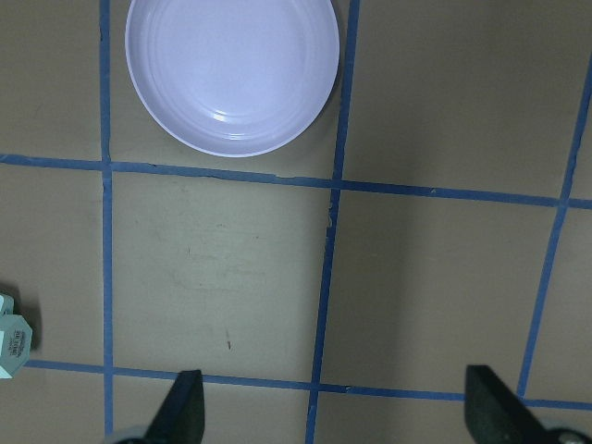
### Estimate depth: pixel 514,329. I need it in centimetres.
48.6

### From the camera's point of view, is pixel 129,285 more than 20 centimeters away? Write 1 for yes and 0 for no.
1

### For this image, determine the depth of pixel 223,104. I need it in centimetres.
43.0

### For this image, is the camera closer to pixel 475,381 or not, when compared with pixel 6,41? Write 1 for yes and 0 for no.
1

